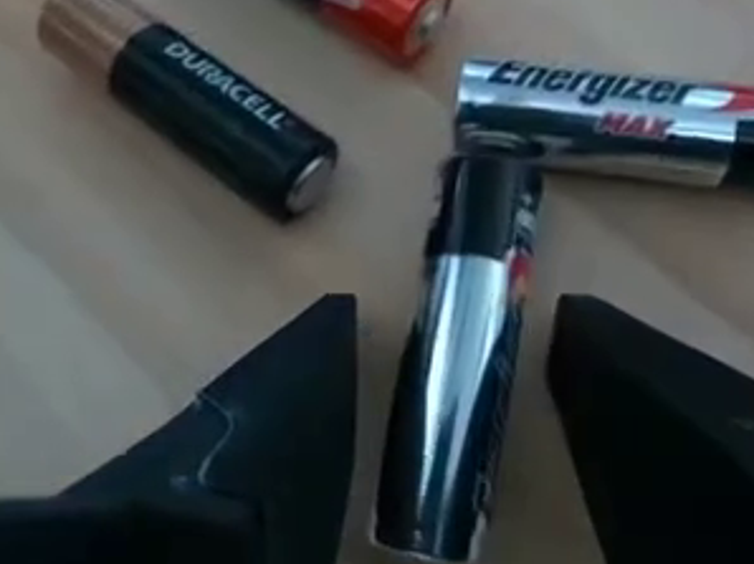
Query: What's the actual width across the sharp battery @ (x=456, y=370)? (in cm) Number only.
Result: 1.3
Query: longest dimension the sharp battery @ (x=456, y=370)
(in cm) Number only.
Result: 4.5
Query: How far into the scene is the small black-and-copper cylindrical battery @ (x=221, y=117), counting from the camera? (in cm) Number only.
Result: 10.3
Query: The sharp battery @ (x=456, y=370) is how far from the camera? (in cm) Number only.
Result: 9.2
